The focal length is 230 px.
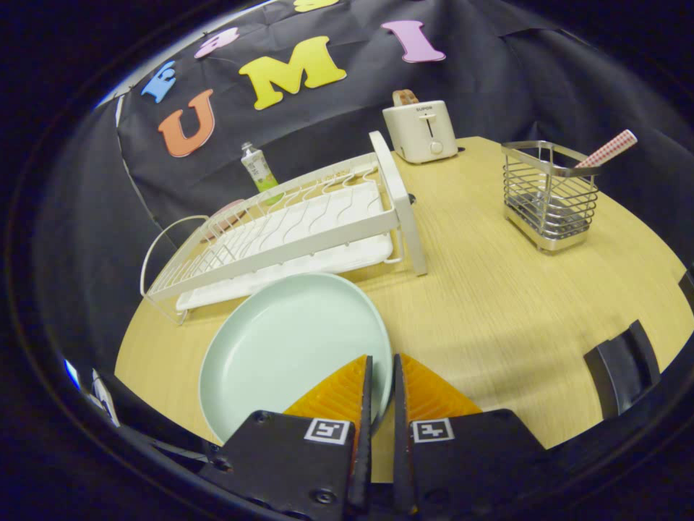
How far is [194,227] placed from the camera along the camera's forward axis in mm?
881

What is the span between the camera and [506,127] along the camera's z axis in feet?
1.887

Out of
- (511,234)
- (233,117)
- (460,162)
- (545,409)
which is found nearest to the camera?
(545,409)

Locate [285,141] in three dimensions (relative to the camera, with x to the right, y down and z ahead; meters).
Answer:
(-0.236, -0.473, 0.696)

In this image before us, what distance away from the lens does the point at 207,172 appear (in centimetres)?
73.7

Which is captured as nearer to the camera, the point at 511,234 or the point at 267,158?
the point at 511,234

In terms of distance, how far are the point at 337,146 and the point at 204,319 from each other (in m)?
0.709

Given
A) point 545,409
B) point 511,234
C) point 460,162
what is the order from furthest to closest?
point 460,162
point 511,234
point 545,409

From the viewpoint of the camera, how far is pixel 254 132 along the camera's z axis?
0.662 meters

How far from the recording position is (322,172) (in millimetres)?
368

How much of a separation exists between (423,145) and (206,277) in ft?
1.579

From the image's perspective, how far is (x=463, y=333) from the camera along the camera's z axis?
145mm

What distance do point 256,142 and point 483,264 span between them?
0.841 metres

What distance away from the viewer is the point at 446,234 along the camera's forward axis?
0.825ft

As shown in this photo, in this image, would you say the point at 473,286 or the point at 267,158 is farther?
the point at 267,158

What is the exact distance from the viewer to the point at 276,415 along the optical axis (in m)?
0.068

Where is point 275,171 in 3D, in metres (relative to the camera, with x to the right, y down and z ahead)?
(-0.272, -0.370, 0.767)

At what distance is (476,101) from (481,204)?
2.189 feet

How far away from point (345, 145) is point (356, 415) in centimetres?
82.1

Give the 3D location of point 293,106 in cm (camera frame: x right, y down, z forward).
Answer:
(-21.2, -59.9, 60.7)

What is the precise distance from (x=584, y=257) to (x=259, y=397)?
1.160ft

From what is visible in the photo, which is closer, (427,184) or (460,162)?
(427,184)

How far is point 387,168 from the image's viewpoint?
0.184 metres
